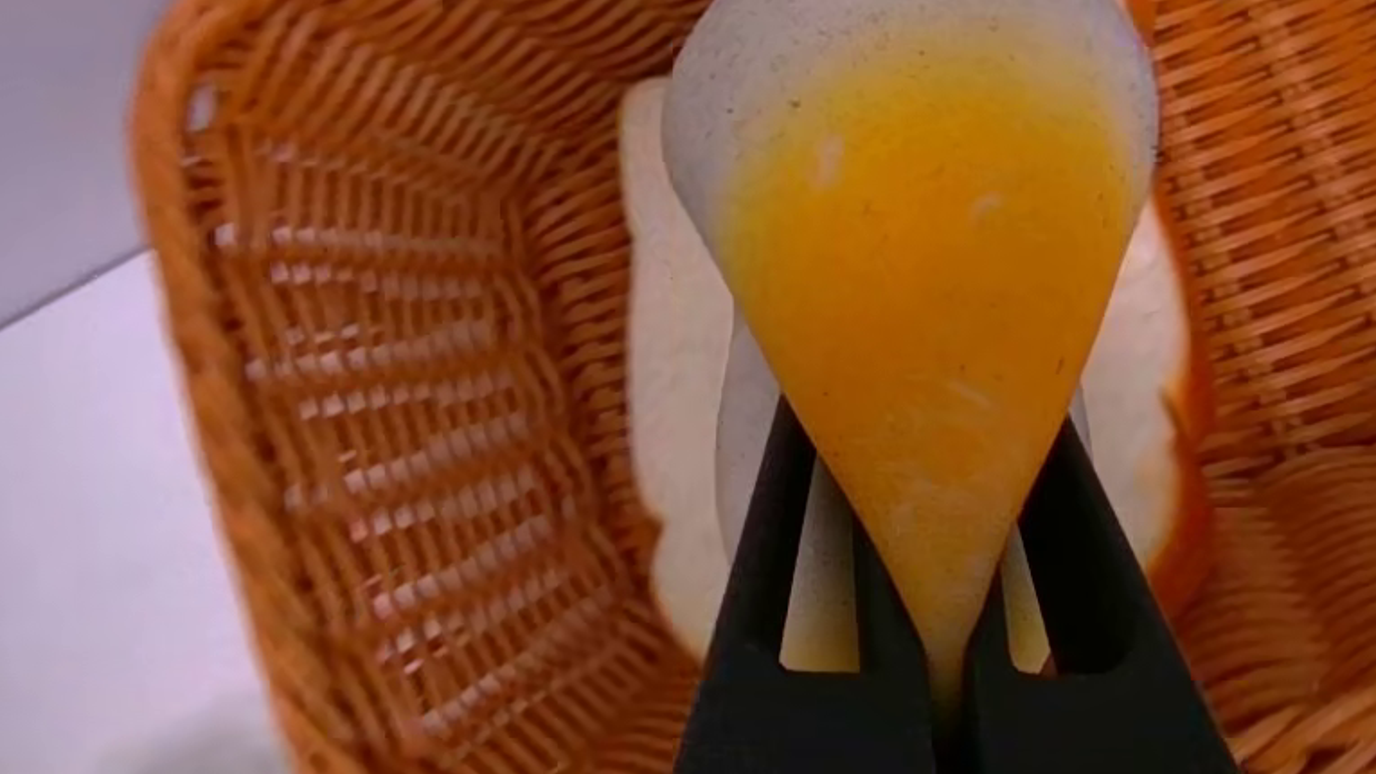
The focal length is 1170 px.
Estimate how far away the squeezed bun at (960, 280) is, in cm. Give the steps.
Real span ≈ 3.2 cm
Endpoints: (775, 375), (1148, 185)
Span in the image = √((1148 − 775)² + (375 − 185)²) = 419 px
Distance = focal length × real span ÷ span in the image = 1170 × 3.2 ÷ 419 = 8.9 cm
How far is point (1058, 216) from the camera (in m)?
0.085
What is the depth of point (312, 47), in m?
0.233
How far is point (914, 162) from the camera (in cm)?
8.4
